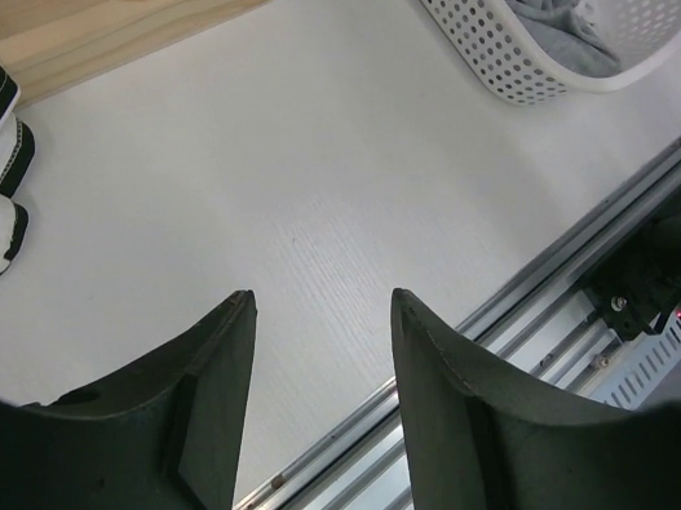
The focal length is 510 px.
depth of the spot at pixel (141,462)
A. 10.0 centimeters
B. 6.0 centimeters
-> B. 6.0 centimeters
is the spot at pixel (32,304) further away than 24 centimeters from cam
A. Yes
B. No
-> A. Yes
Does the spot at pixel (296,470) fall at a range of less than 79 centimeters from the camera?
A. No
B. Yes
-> B. Yes
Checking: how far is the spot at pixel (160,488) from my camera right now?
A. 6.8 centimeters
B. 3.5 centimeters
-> A. 6.8 centimeters
